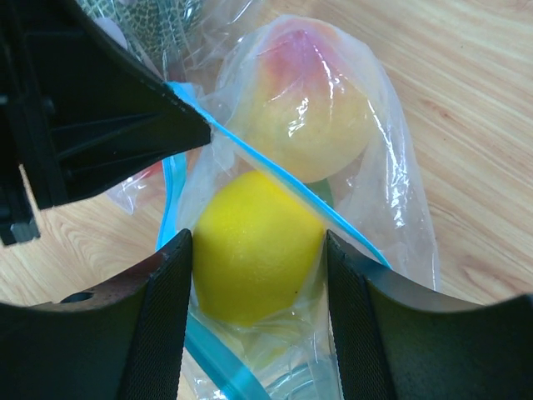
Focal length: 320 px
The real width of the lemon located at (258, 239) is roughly 0.05 m.
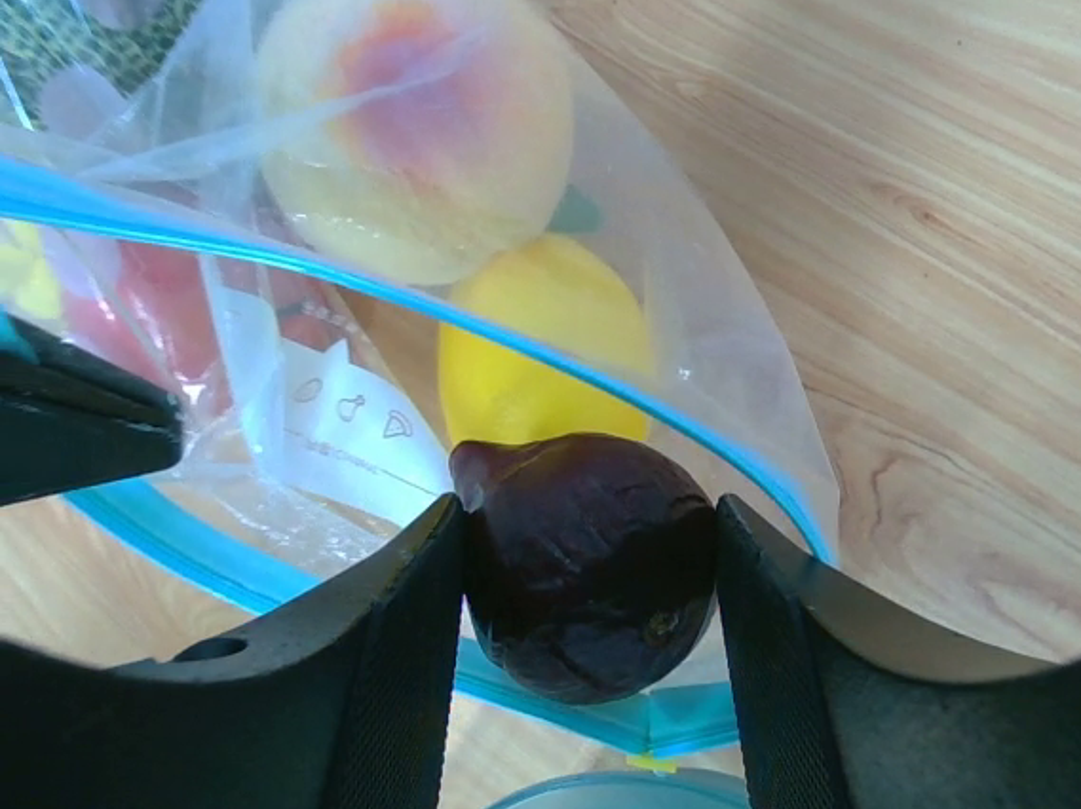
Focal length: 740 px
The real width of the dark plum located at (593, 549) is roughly 0.04 m.
